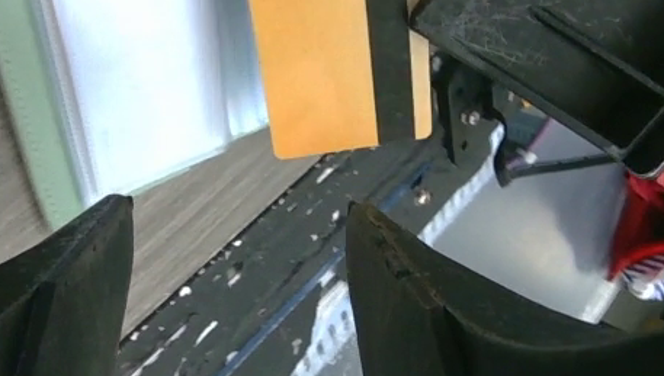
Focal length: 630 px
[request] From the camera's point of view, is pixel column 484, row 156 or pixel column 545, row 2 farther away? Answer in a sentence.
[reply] Ranking pixel column 545, row 2 and pixel column 484, row 156 by depth, the farther comes out as pixel column 484, row 156.
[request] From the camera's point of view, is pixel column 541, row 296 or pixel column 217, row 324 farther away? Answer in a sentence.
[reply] Ranking pixel column 217, row 324 and pixel column 541, row 296 by depth, the farther comes out as pixel column 541, row 296.
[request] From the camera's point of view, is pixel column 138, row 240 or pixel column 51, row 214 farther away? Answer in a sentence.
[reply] Ranking pixel column 51, row 214 and pixel column 138, row 240 by depth, the farther comes out as pixel column 138, row 240.
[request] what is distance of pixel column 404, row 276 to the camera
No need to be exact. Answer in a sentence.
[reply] The picture puts pixel column 404, row 276 at a depth of 10 centimetres.
